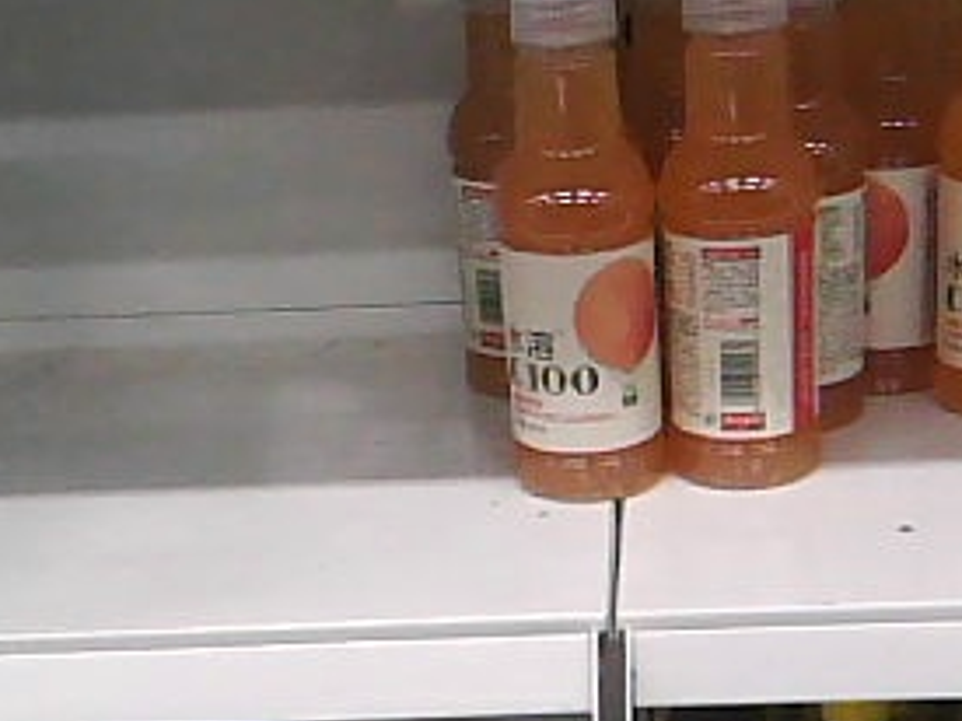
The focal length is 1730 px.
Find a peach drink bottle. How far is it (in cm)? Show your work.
Position in the image: (743, 176)
Endpoints: (662, 229), (813, 229)
Size in the image = 813 - 662 = 151 px
Actual size ≈ 5.8 cm
Distance from the camera = focal length × actual size / size in the image = 1730 × 5.8 / 151 = 66.5 cm
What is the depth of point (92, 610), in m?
0.643
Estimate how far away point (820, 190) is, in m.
0.692
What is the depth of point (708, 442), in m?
0.703
